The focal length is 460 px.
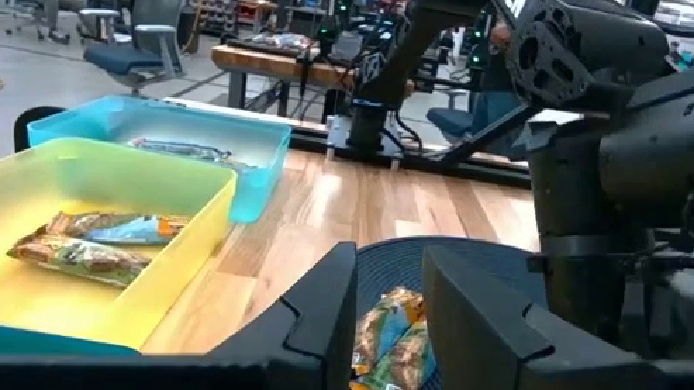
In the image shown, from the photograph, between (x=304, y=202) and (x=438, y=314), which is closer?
(x=438, y=314)

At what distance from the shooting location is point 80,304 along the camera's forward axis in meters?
0.36

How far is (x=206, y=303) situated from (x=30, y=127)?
0.997ft

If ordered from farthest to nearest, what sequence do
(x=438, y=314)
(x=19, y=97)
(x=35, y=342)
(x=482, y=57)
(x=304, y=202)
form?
(x=19, y=97)
(x=482, y=57)
(x=304, y=202)
(x=35, y=342)
(x=438, y=314)

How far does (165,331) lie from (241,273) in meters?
0.10

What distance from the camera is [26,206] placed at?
1.429 ft

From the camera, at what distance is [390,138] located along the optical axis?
0.80 meters

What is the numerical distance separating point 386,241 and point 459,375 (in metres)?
0.45

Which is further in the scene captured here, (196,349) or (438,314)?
(196,349)

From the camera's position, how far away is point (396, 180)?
0.73m

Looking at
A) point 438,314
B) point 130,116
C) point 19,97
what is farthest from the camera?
point 19,97

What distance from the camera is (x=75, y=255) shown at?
0.37 meters

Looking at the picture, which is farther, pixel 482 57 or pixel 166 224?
pixel 482 57

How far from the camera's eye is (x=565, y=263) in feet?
0.81

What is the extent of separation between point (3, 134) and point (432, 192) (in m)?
3.48

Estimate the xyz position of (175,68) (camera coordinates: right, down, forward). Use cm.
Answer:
(-151.3, -111.9, 402.3)

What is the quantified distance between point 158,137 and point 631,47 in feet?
2.02

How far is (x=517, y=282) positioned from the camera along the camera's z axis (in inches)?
19.25

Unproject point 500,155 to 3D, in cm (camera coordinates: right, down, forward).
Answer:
(30.1, -7.7, 88.6)

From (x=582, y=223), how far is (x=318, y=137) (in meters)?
0.64

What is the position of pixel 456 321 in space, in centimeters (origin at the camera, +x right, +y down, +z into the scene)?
(1.9, 2.2, 8.0)

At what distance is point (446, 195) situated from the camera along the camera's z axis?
70.9 cm

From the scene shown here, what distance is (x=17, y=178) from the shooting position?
422mm
